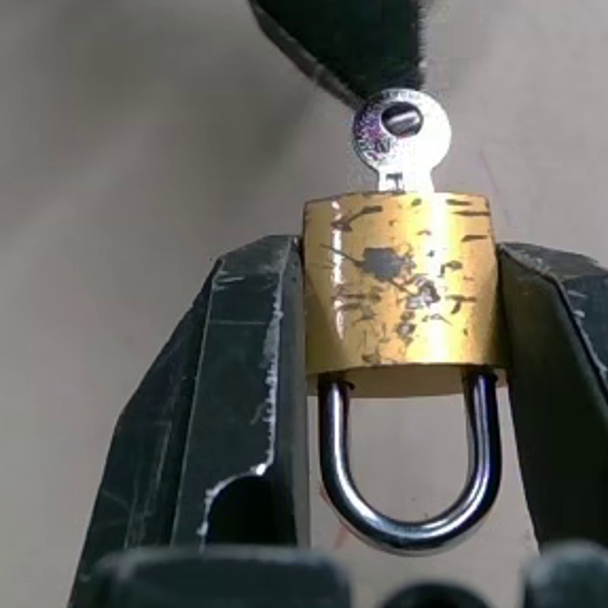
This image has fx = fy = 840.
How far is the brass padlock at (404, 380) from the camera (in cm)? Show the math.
Real span ≈ 5.9 cm
Edge pixels: (398, 89), (409, 551)
Apparent span = sqrt((409 - 398)^2 + (551 - 89)^2) = 462 px
Distance = focal length * real span / apparent span = 840 * 5.9 / 462 = 10.7 cm
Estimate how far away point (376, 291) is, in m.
0.100
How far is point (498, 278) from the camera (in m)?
0.103
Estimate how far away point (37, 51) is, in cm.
19.8
